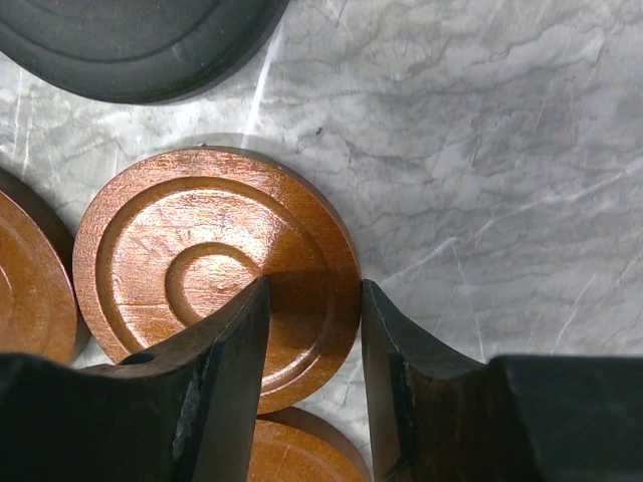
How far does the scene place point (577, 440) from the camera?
3.0 cm

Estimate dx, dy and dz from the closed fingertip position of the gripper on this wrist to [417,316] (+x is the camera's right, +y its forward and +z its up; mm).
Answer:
(41, 9, -13)

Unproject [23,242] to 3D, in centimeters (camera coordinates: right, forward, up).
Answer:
(-11.4, 14.6, -0.1)

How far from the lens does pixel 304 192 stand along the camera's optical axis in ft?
0.439

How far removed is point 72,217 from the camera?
15.1 cm

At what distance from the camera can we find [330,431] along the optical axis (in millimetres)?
176

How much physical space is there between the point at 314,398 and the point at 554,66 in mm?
156

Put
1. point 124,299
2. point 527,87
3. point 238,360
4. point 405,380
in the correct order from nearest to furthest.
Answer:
point 405,380, point 238,360, point 527,87, point 124,299

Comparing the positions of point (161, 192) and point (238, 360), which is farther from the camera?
point (161, 192)

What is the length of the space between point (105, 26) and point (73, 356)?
0.130m

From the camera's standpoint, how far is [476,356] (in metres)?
0.163

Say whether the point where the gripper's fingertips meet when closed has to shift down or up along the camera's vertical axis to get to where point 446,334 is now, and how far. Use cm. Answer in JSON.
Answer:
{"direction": "down", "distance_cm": 2.0}

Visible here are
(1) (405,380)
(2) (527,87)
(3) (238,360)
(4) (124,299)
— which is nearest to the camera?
(1) (405,380)

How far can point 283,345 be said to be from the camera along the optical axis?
0.511 feet

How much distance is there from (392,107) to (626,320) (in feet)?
0.408

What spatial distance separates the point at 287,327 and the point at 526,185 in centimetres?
10.2

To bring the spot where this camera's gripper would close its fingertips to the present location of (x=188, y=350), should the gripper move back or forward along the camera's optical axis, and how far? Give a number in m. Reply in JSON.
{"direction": "back", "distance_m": 0.069}

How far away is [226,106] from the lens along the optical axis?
0.135 metres

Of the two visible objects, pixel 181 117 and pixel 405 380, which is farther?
pixel 181 117

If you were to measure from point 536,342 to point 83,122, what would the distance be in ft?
0.629

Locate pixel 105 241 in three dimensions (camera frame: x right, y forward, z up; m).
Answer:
(-0.082, 0.144, -0.001)

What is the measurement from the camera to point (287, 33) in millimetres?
127

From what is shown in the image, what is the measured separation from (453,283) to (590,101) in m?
0.077

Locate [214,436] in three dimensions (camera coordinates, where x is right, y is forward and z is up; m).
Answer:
(-0.023, 0.080, -0.040)

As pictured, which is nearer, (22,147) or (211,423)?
(211,423)

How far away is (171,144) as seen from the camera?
0.461 ft

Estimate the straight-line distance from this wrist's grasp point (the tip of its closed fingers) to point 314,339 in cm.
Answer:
2.1
